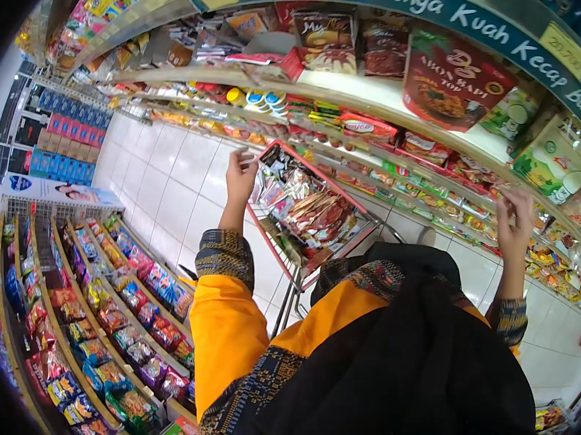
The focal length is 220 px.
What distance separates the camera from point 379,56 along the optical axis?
0.280m

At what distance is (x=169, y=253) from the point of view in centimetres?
162.0

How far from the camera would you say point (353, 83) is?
0.336m

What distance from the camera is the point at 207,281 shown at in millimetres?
315

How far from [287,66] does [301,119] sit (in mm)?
248

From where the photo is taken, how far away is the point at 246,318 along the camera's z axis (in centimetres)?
26.7

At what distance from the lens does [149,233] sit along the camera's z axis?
1.810 metres

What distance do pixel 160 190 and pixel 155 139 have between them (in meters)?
0.604

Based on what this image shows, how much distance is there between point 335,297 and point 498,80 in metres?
0.316

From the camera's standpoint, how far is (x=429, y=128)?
28.5cm

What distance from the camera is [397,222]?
113.6 cm

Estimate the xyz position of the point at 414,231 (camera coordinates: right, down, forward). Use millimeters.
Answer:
(685, 82, 1097)

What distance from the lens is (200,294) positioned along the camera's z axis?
1.018 ft

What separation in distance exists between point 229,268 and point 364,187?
33.58 inches

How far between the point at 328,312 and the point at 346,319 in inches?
0.97

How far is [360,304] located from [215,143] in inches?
62.30

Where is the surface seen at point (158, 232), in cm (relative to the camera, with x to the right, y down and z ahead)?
(-119.2, 13.8, 174.9)

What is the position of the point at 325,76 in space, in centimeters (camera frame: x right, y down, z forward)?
(5.9, -25.9, 34.8)
